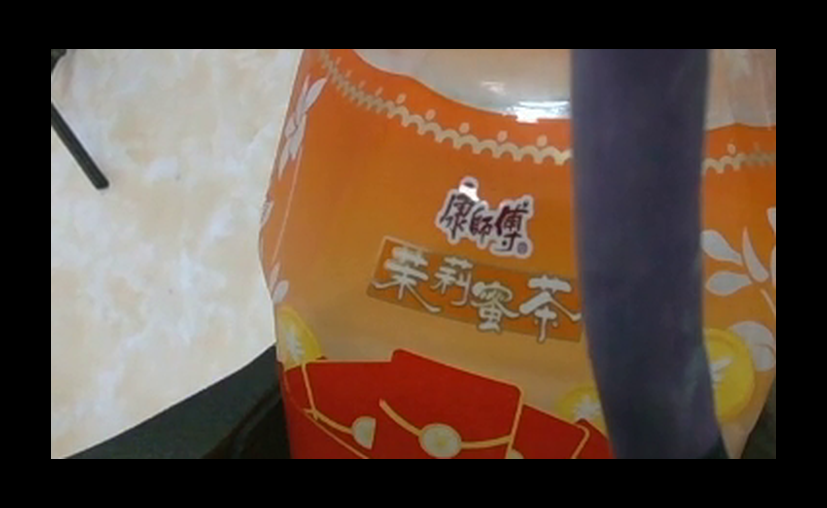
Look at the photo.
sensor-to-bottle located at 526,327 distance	3 inches.
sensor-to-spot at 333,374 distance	4 inches.
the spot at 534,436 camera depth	4 inches.
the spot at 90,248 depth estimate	20 inches.
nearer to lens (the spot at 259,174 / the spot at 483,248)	The spot at 483,248.
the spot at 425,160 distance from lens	3 inches.
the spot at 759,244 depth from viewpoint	3 inches.
